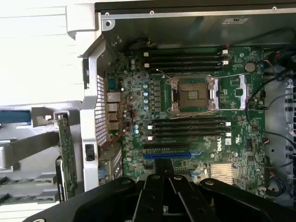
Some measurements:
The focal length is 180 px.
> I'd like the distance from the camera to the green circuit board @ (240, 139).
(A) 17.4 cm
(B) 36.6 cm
B
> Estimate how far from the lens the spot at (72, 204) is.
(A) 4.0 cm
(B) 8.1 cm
B
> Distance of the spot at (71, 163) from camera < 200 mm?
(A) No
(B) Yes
A
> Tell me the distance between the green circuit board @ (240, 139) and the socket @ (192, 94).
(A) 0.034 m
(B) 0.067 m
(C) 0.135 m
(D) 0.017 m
C
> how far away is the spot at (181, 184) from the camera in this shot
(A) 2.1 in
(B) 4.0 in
B
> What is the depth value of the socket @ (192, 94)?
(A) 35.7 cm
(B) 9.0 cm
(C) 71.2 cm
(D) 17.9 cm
A
